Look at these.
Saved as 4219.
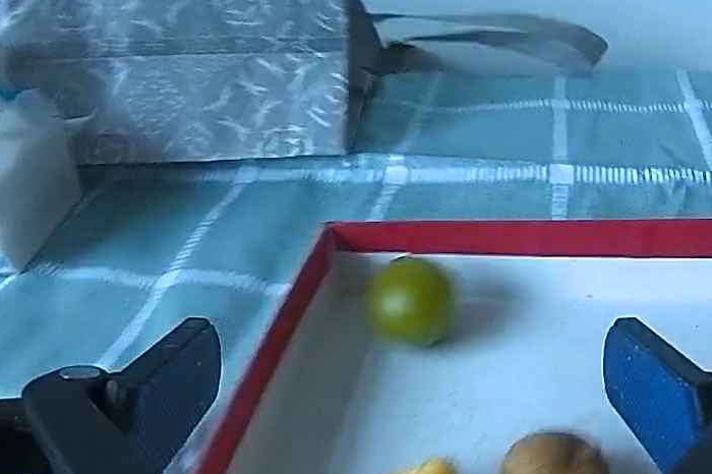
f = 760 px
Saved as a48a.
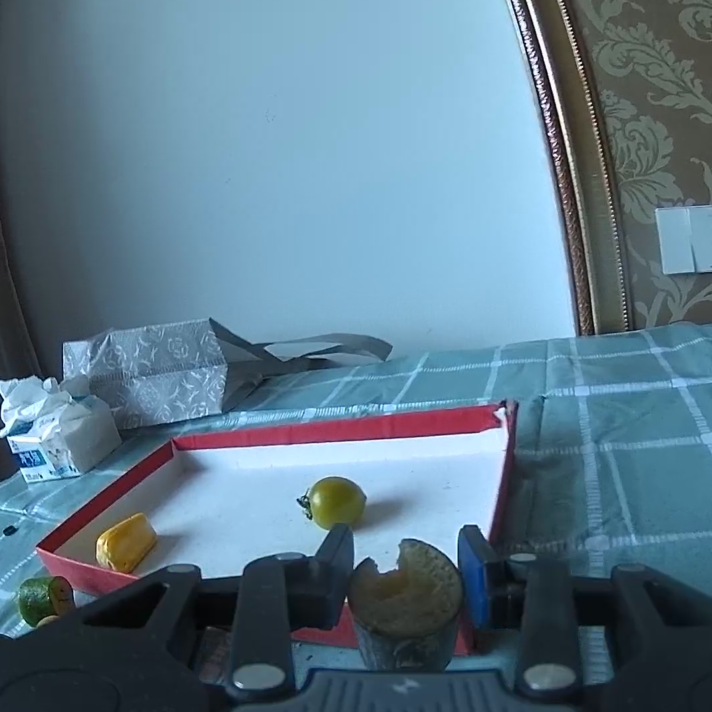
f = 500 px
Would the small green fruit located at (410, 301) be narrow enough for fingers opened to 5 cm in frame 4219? Yes.
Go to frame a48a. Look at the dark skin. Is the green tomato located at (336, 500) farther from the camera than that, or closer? Farther.
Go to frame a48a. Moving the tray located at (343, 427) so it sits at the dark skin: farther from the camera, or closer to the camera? Closer.
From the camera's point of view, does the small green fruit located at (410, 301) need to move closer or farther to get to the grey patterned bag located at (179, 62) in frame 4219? Farther.
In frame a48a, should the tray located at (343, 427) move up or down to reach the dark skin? Down.
